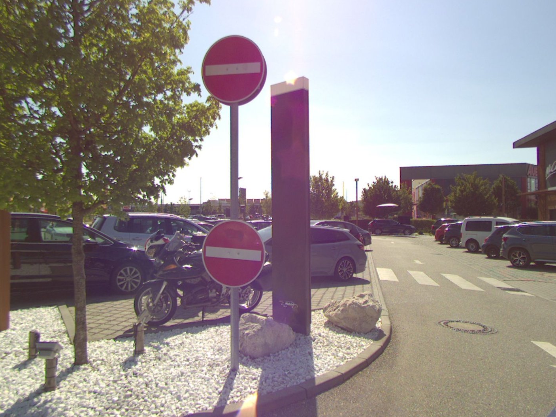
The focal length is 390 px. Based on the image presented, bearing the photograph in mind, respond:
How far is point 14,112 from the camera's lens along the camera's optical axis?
342 cm

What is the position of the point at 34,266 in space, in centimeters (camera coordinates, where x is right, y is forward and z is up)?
(-431, 674, -99)

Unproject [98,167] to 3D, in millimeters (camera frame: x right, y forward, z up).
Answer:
(-1520, 3239, 330)

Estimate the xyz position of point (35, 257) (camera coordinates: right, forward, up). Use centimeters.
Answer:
(-428, 671, -83)

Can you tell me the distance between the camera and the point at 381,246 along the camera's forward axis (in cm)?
2423

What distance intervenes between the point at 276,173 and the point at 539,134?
4007 cm

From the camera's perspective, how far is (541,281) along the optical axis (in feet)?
35.6

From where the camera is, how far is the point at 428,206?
75.3m

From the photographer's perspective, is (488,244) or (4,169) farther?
(488,244)

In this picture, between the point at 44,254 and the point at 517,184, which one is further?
the point at 517,184

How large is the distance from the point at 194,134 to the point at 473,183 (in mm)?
47159

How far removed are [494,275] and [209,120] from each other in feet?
38.1

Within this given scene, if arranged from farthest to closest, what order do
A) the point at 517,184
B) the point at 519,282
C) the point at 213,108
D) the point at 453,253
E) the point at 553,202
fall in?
the point at 517,184, the point at 553,202, the point at 453,253, the point at 519,282, the point at 213,108

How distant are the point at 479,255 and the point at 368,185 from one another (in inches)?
1187

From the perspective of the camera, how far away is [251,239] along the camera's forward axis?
3529 mm

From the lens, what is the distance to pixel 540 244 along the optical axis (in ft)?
46.3

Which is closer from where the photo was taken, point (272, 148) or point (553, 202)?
point (272, 148)

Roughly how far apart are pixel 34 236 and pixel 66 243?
63.6 inches

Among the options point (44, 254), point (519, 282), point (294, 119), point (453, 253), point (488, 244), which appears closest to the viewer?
point (294, 119)

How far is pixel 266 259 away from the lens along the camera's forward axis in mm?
5550

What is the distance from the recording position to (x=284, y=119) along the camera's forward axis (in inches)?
194

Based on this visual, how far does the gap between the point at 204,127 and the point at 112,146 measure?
1019 mm

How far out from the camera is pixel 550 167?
37.8 metres
